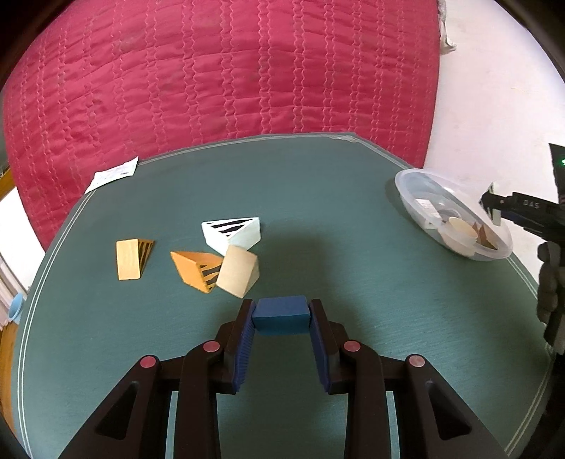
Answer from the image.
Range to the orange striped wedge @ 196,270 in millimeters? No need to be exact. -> 158
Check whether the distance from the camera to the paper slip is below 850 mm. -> Yes.
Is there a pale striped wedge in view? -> Yes.
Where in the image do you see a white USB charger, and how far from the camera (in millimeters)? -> No white USB charger in view.
